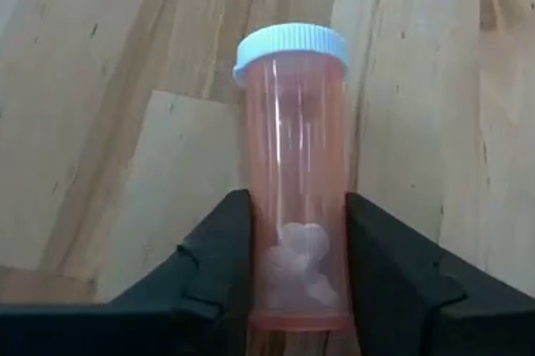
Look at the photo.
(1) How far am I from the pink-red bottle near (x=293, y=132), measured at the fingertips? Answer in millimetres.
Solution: 26 mm
